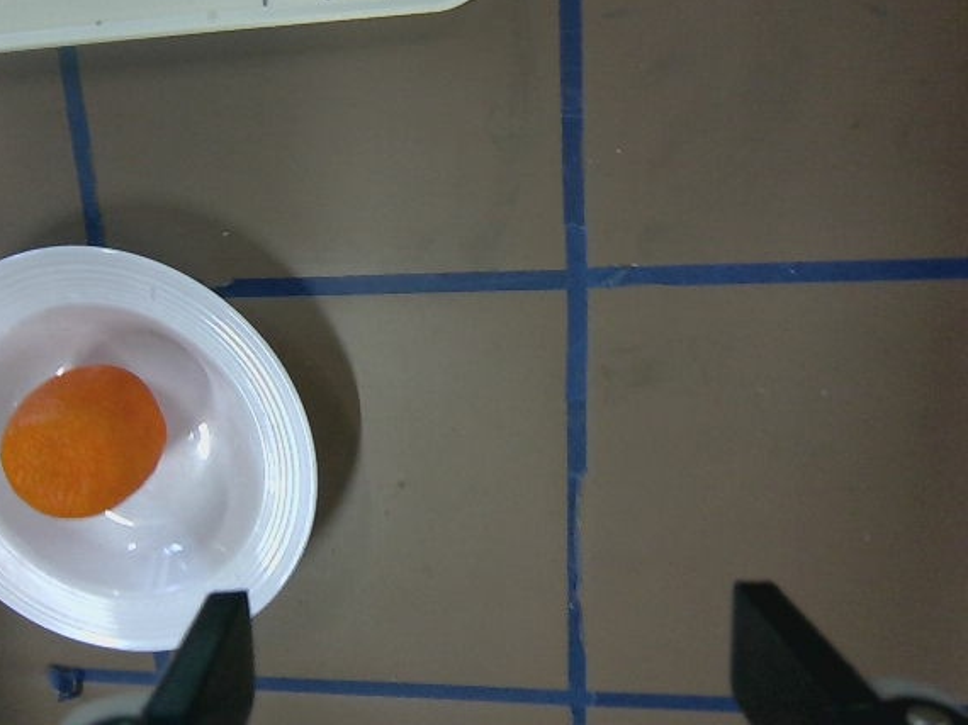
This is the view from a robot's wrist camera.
**Question:** Give the horizontal offset in the image from the fingertips to the orange seen at [82, 440].
[A] 6.8 inches to the right
[B] 6.8 inches to the left
**Answer:** B

**Question:** Would a 6 inches advance of the TCP along its approach vector fall short of the round plate seen at [121, 579]?
[A] Yes
[B] No
**Answer:** A

**Question:** For alignment with the round plate seen at [121, 579], what lateral step should the arm take?
[A] 7.2 inches to the left
[B] 7.2 inches to the right
**Answer:** A

**Question:** How far ahead along the tool axis is the orange seen at [82, 440] from the TCP?
[A] 3.8 inches
[B] 17.0 inches
[C] 1.8 inches
[D] 8.0 inches
**Answer:** D

